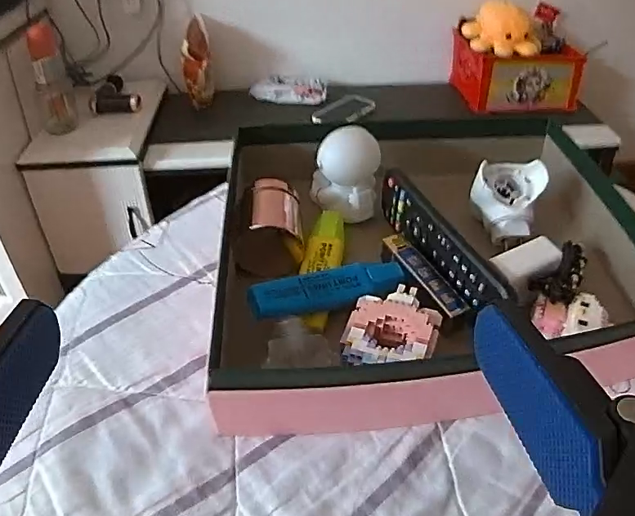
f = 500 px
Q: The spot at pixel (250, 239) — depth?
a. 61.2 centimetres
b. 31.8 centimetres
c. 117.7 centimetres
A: b
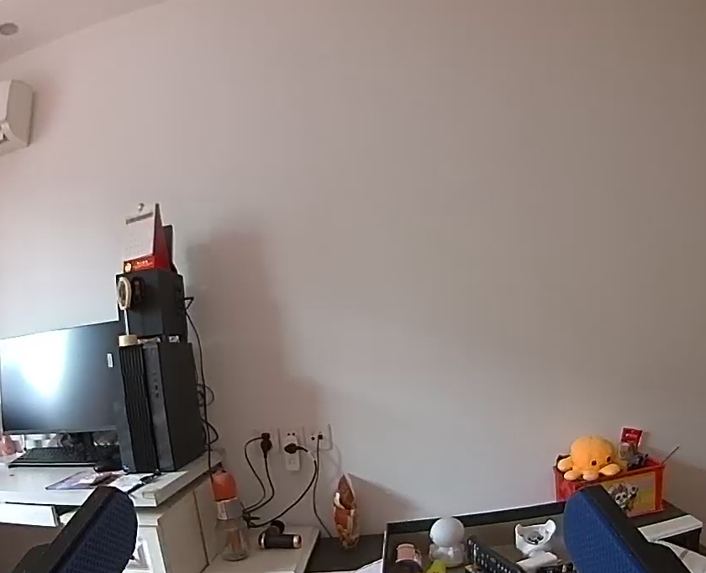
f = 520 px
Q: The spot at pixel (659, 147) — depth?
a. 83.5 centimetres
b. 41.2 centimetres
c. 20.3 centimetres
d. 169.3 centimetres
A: d
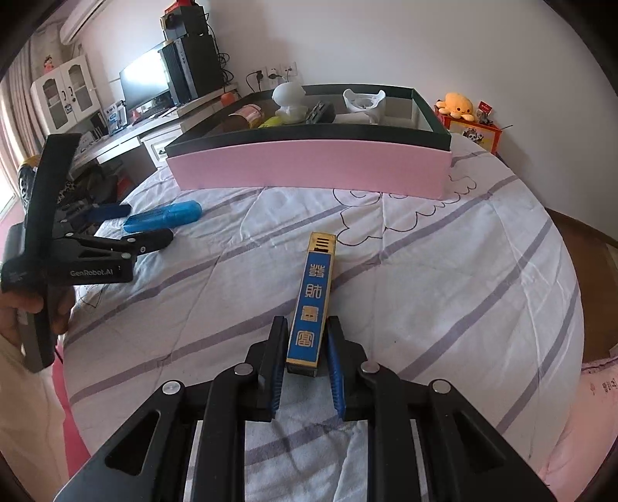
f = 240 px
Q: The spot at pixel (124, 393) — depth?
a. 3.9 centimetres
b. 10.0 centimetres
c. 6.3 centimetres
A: b
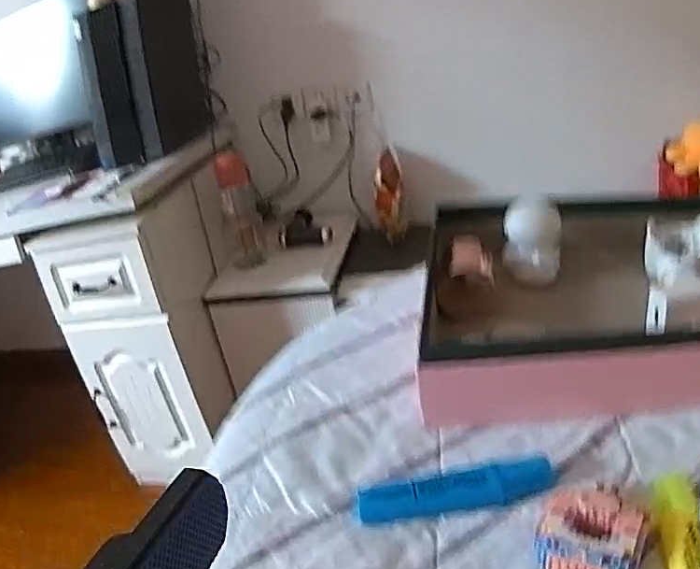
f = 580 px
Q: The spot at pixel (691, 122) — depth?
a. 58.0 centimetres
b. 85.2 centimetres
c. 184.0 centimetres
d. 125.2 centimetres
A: d
